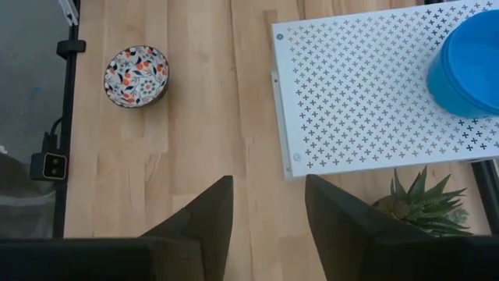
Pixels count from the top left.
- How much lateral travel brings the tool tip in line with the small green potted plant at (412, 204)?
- right: 213 millimeters
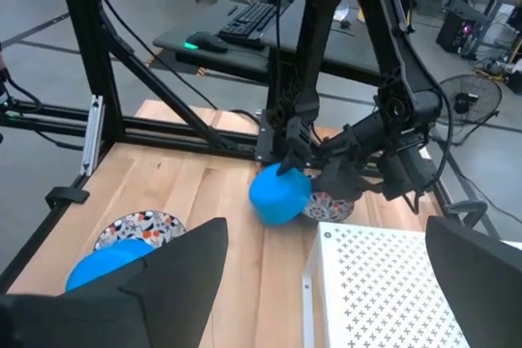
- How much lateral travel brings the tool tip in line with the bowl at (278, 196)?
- left: 46 millimeters
